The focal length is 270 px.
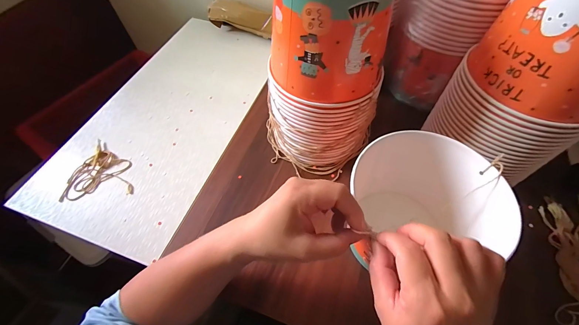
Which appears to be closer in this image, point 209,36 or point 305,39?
point 305,39

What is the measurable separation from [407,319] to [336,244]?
0.242 feet

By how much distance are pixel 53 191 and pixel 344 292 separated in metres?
0.471

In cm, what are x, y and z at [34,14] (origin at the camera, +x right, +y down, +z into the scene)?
(-66.5, -38.7, 70.5)

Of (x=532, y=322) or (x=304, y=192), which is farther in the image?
(x=532, y=322)

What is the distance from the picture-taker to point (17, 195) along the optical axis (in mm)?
424

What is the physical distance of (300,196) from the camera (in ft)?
0.744

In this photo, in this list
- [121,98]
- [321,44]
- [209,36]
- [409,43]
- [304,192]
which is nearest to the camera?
[304,192]

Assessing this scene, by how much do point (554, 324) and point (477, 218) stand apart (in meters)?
0.168

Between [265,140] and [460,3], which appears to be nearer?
[460,3]

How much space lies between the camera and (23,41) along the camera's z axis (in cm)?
70.4

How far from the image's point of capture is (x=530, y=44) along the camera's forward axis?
269 mm

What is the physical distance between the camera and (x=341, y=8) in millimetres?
267

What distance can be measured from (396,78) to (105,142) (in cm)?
55.5

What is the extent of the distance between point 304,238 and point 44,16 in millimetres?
961

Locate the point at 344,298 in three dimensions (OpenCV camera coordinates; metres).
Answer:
(0.071, 0.176, 0.350)

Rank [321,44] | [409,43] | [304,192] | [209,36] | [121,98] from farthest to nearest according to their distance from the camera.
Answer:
1. [209,36]
2. [121,98]
3. [409,43]
4. [321,44]
5. [304,192]

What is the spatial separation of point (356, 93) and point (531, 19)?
0.593ft

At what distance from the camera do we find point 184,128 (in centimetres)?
51.0

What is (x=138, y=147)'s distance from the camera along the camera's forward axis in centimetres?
48.1

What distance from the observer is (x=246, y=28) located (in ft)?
2.167

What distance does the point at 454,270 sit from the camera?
0.185 meters

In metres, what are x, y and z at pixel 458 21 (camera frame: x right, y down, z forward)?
(0.228, -0.191, 0.364)
